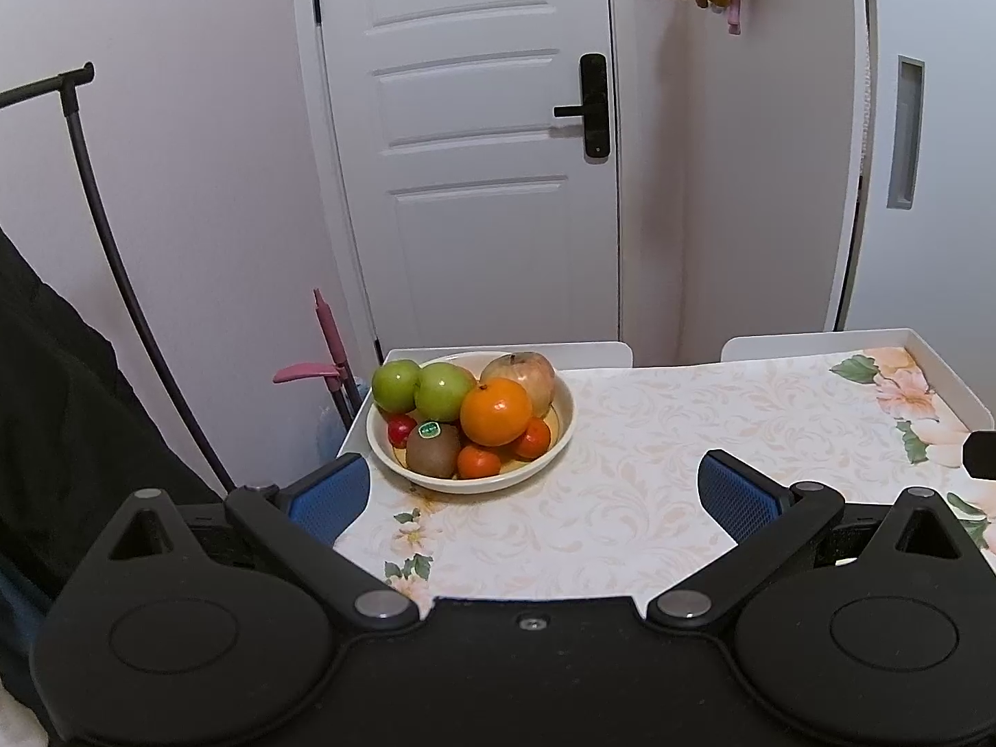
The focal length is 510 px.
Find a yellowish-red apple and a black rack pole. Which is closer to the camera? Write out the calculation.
Yellowish-red apple: pixel (524, 376), depth ~ 46.5 cm
Black rack pole: pixel (109, 250), depth ~ 39.6 cm
Compare the depths: 39.6 < 46.5
Answer: black rack pole
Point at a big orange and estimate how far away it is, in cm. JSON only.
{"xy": [496, 412], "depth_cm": 41.0}
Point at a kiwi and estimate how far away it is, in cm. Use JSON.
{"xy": [433, 452], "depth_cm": 42.0}
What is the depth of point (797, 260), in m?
0.70
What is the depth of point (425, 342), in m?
1.60
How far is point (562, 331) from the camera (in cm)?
156.2
